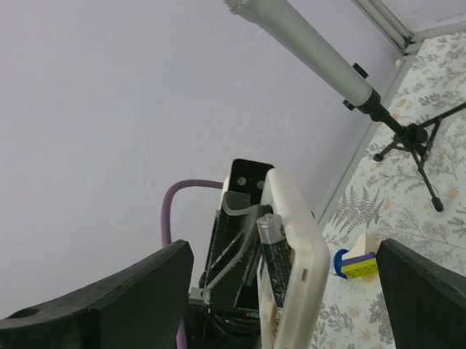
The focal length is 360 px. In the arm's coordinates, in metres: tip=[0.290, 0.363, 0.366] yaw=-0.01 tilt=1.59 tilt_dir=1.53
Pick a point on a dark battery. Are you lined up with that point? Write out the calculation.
Dark battery: at (269, 223)
Spot straight below the gripper: (284, 247)
Error right in the image ~ 0.008 m, ignoring height (the point only appears left of the landing spot because of the viewpoint)
Error up in the image ~ 0.000 m
Image right, in the arm's axes = (cos(yaw), sin(yaw)) = (cos(-0.01), sin(-0.01)) = (1.000, -0.010)
Image up, in the arm's axes = (-sin(yaw), cos(yaw)) = (0.010, 1.000)
Move = error right * image right + error up * image up = 0.008 * (1.000, -0.010) + 0.000 * (0.010, 1.000) = (0.008, 0.000) m
Goal = tip + move = (0.290, 0.363) + (0.008, 0.000) = (0.298, 0.363) m
Distance to move = sqrt(0.008**2 + 0.000**2) = 0.008 m
Lined up (within 0.02 m)? 0.008 < 0.02, so yes
